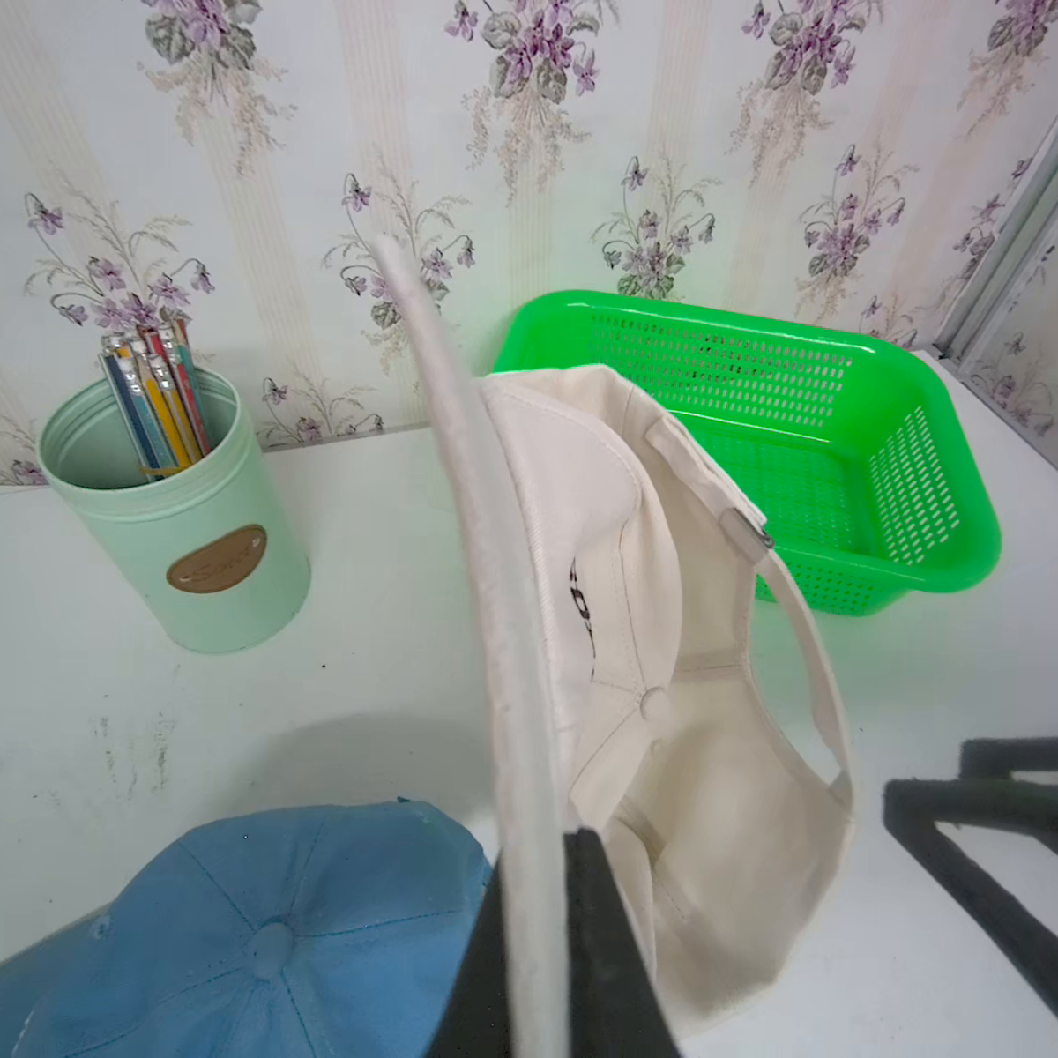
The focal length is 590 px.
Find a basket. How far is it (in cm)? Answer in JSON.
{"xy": [817, 413], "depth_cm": 57.9}
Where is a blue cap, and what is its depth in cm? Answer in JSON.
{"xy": [282, 938], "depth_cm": 22.3}
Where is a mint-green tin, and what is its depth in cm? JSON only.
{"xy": [194, 534], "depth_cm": 33.9}
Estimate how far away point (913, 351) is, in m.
0.766
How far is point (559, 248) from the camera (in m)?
0.538
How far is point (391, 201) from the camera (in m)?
0.473
